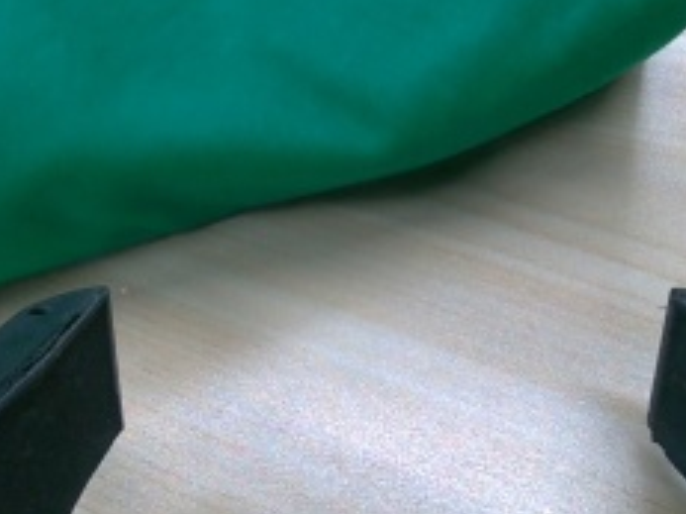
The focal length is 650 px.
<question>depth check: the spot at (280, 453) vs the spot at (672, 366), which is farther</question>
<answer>spot at (280, 453)</answer>
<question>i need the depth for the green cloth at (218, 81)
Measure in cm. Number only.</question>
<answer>13.3</answer>
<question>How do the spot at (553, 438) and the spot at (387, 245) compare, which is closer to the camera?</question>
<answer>spot at (553, 438)</answer>
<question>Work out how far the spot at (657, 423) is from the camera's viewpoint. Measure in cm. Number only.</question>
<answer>10.3</answer>
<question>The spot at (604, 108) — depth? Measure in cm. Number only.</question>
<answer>15.1</answer>
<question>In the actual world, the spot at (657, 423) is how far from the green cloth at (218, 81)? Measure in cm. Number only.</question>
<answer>10.3</answer>
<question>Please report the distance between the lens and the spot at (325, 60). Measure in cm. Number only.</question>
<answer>13.2</answer>
